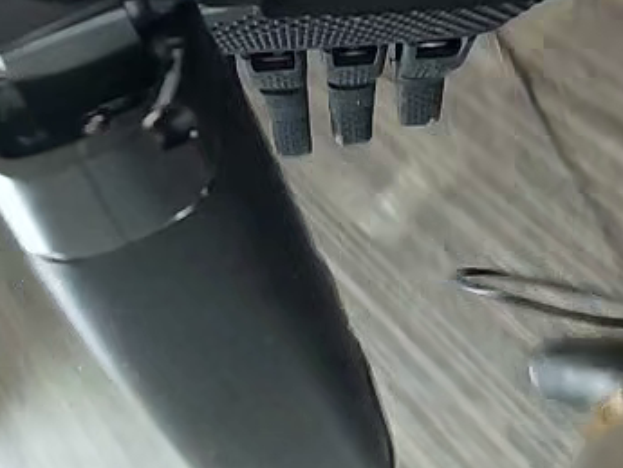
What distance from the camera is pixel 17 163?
5.8 cm

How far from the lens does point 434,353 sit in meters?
0.688

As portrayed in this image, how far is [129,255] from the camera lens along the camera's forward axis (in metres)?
0.066

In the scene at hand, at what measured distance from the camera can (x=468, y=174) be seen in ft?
2.103

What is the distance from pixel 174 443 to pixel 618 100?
23.80 inches

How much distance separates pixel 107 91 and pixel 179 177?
13 millimetres

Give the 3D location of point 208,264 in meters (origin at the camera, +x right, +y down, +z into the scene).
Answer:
(-0.013, 0.004, 0.070)

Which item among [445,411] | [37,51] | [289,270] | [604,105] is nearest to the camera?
[37,51]

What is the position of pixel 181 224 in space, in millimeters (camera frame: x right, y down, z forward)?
(-16, -1, 66)

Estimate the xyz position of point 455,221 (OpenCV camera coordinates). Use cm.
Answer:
(16.9, -1.7, 65.5)

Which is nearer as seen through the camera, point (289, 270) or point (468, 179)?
point (289, 270)

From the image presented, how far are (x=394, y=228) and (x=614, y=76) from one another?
0.286 metres

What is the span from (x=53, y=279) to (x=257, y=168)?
0.030 m

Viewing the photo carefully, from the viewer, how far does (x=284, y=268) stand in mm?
78

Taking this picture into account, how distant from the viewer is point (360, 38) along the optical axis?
0.081 meters

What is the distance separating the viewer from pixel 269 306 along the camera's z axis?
0.255ft

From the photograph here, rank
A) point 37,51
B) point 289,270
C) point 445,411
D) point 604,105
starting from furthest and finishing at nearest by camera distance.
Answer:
point 445,411 > point 604,105 > point 289,270 > point 37,51

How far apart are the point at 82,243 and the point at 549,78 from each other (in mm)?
616

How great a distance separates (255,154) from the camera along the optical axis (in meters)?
0.072

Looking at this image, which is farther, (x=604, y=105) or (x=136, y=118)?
(x=604, y=105)

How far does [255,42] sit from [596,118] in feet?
1.927

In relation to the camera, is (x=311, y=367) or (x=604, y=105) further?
(x=604, y=105)

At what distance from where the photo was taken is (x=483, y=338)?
660 millimetres
